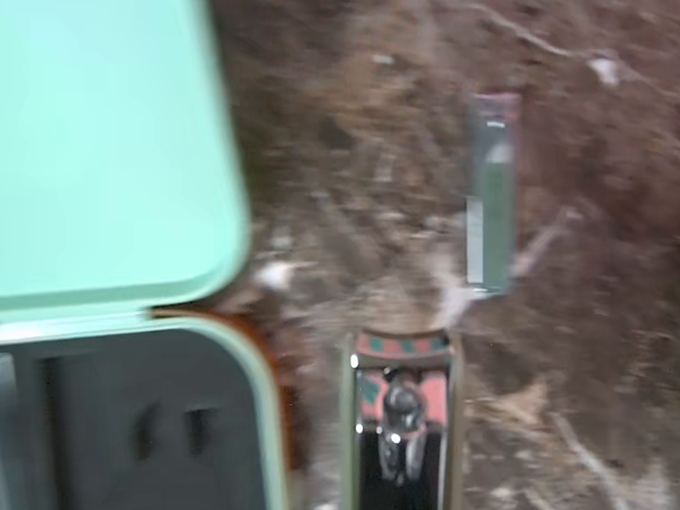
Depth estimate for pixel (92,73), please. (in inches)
6 in
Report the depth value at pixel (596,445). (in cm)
17 cm
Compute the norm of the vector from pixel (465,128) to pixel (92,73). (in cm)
10 cm
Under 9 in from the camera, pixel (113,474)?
yes
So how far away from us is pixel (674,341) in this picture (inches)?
7 in
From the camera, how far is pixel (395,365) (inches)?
3 in
